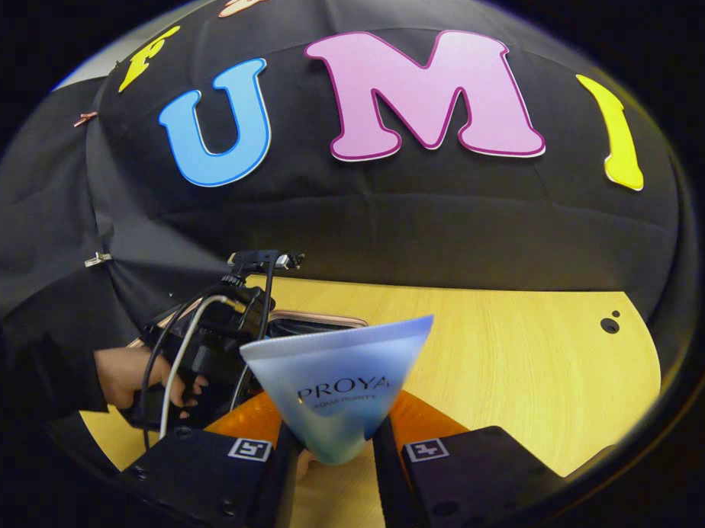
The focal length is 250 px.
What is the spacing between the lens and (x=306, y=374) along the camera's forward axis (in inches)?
2.57

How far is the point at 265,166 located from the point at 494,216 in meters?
0.449

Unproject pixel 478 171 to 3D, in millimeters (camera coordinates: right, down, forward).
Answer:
(212, -177, 341)

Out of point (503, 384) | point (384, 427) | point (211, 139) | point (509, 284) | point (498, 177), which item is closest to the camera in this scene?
point (384, 427)

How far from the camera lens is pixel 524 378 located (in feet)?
0.879

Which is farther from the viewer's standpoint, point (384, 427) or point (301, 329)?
point (301, 329)

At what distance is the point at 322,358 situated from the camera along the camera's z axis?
6.5cm

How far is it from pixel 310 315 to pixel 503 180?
43.8cm

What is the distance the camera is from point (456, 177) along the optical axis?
1.182ft

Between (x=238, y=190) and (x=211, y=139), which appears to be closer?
(x=211, y=139)

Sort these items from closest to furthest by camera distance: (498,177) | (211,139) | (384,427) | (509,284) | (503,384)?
(384,427) < (503,384) < (498,177) < (211,139) < (509,284)

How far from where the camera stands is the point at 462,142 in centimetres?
31.7

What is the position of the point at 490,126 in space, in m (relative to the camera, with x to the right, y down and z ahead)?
(0.225, -0.250, 0.283)

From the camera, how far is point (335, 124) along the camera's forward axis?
35.2cm

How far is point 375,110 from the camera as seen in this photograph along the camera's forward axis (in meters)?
0.321

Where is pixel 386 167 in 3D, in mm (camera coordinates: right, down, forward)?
(60, -187, 383)

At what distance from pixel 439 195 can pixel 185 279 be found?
700 mm

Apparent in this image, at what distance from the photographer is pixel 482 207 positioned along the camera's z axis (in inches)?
15.00

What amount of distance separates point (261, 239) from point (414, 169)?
39.7 centimetres

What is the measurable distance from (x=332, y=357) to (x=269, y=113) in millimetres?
481

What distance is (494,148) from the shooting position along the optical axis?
0.997ft

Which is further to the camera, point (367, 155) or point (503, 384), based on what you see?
point (367, 155)

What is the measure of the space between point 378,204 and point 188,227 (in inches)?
20.10
